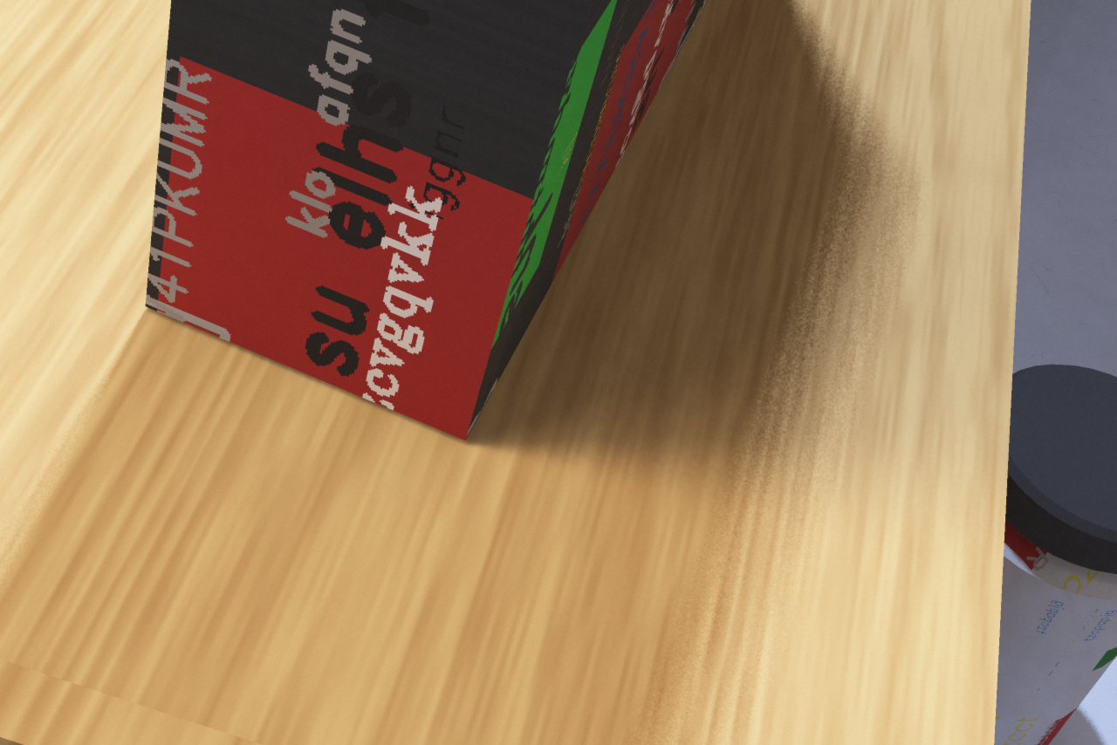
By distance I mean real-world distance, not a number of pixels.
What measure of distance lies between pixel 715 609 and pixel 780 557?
16 mm

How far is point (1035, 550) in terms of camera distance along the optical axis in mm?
438

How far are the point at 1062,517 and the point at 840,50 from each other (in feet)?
0.430

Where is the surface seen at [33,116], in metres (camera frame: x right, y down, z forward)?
(-0.089, -0.044, 0.302)

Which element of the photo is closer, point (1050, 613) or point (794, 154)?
point (794, 154)

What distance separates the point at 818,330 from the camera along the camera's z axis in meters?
0.310

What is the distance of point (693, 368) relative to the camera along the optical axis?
0.296 meters

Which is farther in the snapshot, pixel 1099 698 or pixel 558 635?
pixel 1099 698

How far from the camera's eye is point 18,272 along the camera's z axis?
0.277 m

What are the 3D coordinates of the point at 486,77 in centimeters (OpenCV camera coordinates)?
(-0.9, -3.8, 22.8)

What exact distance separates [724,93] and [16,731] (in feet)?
0.634

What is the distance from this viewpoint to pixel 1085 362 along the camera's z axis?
5.873 feet

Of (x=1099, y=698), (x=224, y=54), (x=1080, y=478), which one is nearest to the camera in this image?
(x=224, y=54)

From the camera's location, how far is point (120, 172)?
29.8 cm

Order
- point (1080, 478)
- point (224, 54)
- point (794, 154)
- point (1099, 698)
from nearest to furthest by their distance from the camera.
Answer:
point (224, 54) → point (794, 154) → point (1080, 478) → point (1099, 698)

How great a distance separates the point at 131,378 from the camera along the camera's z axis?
26.7 cm

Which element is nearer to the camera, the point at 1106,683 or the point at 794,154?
the point at 794,154

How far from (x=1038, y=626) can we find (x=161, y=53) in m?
0.260

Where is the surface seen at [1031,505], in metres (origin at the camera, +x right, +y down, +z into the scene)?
(0.114, 0.032, 0.431)

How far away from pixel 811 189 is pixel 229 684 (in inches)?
6.19

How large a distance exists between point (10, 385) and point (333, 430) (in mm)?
48

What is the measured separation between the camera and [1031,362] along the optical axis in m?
1.771

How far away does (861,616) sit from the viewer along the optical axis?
0.875 feet
